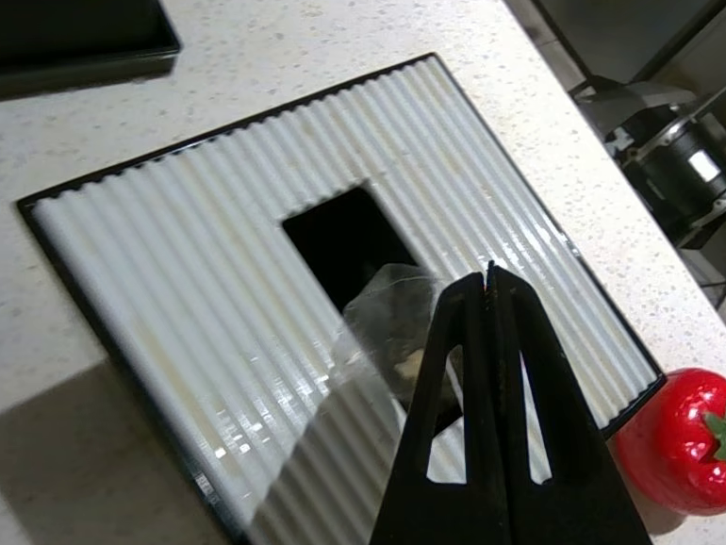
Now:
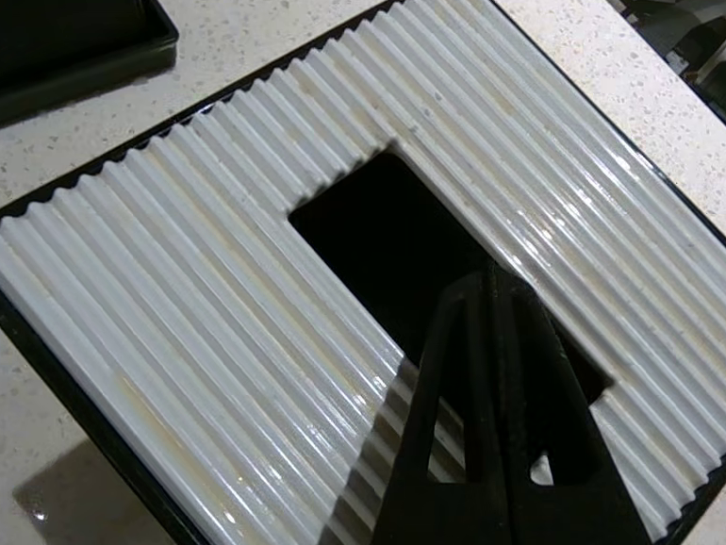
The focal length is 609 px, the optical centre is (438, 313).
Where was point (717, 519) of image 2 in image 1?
hidden
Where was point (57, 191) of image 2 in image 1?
[108, 177]
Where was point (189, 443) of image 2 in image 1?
[185, 379]
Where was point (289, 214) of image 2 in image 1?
[282, 222]
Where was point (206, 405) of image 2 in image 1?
[202, 354]
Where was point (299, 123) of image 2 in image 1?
[297, 155]
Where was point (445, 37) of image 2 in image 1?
[417, 107]
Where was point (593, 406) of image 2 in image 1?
hidden
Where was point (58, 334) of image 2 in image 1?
[97, 284]
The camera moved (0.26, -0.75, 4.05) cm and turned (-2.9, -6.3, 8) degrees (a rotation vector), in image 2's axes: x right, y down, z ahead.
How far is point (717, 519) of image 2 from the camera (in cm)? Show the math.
Match in image 1: hidden, so can't triangulate
Depth ≈ 28.2 cm
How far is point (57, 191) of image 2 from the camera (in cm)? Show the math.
Match in image 1: (108, 177)
Lens distortion: small
Without the rotation = (108, 177) rotated by (2.9, 6.3, -8) degrees = (170, 193)
Shift in x = 170 - 57 = 113 px
Pixels from centre = 170 - 438 = -268 px
Depth = (focal length × move right - pixels from centre × move ahead) / shift = (609 × 0.26 - (-268) × 4.05) / 113 = (158.34 - (-1085.4)) / 113 = 1243.74 / 113 = 11.0 cm
